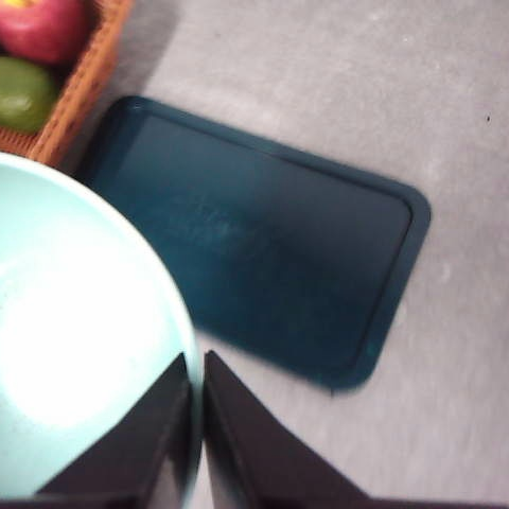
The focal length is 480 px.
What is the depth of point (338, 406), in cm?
32.6
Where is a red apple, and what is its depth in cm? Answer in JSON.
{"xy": [39, 31], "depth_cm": 35.8}
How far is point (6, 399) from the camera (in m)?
0.16
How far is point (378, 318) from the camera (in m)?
0.33
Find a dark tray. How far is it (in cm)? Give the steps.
Location: (288, 248)
Edge pixels: (77, 175), (399, 298)
Apparent size = √((399 − 77)² + (298 − 175)²) = 345 px
Real size ≈ 26.5 cm
Depth = focal length × real size ÷ apparent size = 480 × 26.5 ÷ 345 = 36.9 cm
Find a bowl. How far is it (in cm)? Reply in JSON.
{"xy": [15, 313], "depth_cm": 16.1}
